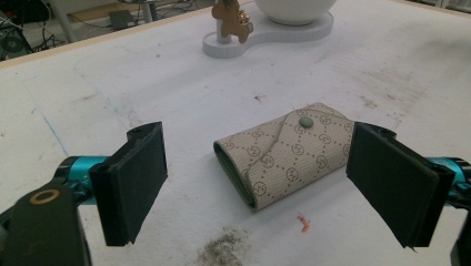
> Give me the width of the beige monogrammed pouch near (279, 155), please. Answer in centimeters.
5.4 centimeters.
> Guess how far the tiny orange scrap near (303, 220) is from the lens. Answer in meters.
0.158 meters.
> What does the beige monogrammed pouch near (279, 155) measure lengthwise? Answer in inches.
4.0 inches.
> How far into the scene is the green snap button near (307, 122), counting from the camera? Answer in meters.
0.178 meters.
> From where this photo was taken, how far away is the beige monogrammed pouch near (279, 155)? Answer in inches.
6.2 inches.
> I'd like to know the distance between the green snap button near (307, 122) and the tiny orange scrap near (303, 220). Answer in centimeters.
6.8 centimeters.
